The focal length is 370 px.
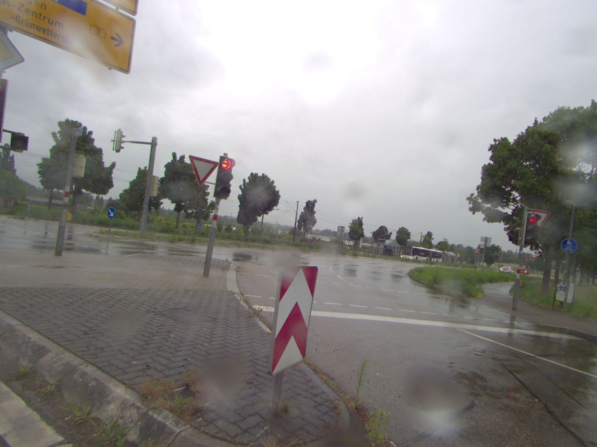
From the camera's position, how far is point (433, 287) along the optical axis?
17471mm

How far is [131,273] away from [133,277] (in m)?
0.60

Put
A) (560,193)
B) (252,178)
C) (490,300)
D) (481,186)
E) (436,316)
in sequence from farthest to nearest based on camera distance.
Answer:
(252,178), (481,186), (560,193), (490,300), (436,316)

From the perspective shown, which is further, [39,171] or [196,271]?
[39,171]

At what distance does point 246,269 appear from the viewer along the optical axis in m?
14.3

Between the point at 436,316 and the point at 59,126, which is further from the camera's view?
the point at 59,126

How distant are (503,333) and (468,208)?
1345 centimetres

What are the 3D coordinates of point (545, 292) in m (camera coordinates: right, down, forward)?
(12.94, 3.51, 18.61)

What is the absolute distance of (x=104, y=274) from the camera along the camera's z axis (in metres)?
8.46

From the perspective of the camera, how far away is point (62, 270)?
8242 millimetres

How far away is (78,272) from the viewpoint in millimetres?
8400

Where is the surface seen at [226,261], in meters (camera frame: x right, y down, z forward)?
(-2.80, 1.43, 14.57)

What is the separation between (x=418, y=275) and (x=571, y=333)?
1132cm

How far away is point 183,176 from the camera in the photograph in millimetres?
43458

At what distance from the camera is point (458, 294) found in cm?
1521

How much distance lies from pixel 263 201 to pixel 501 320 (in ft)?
136

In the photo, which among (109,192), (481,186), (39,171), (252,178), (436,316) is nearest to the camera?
(436,316)

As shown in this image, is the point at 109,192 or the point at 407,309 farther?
the point at 109,192

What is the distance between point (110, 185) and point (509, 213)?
37.3 metres

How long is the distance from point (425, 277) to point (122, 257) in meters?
14.9

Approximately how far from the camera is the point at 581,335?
31.5 feet

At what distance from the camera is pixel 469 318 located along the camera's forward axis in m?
9.96

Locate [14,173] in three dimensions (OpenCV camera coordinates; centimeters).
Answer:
(-552, -93, 748)
